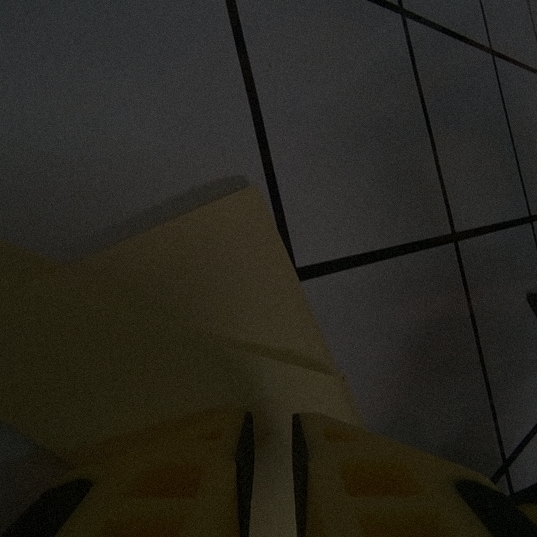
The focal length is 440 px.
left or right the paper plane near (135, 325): Left
